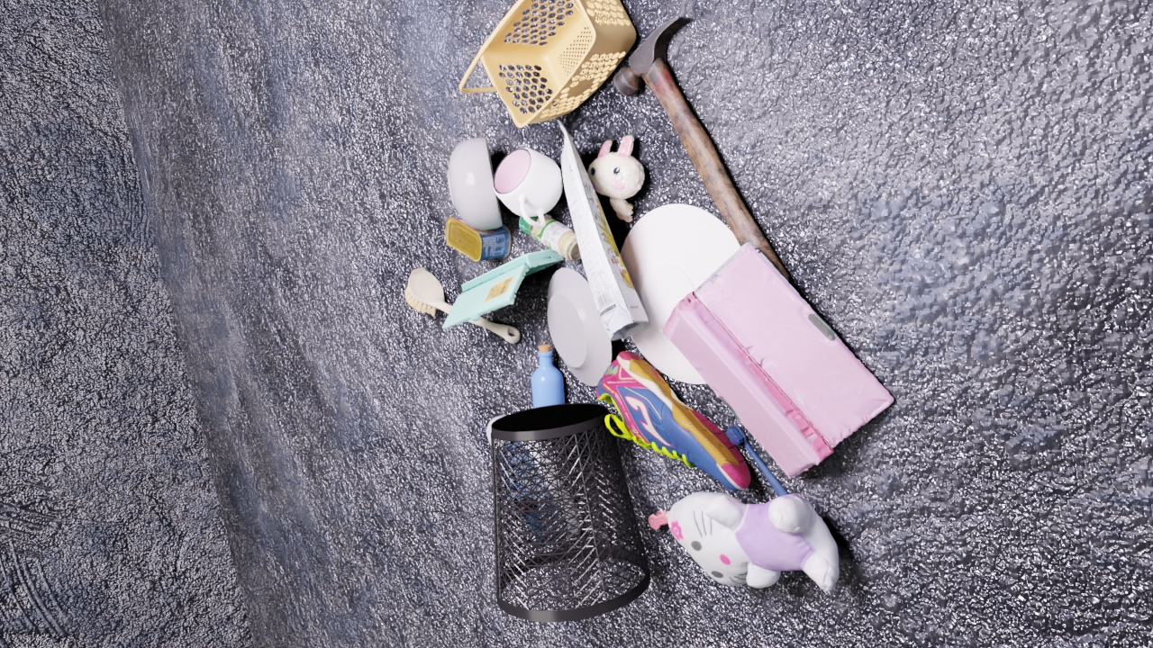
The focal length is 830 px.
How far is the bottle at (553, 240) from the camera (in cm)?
116.5
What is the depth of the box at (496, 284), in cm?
121.6
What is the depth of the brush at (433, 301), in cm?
137.4
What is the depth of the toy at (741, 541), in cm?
96.7
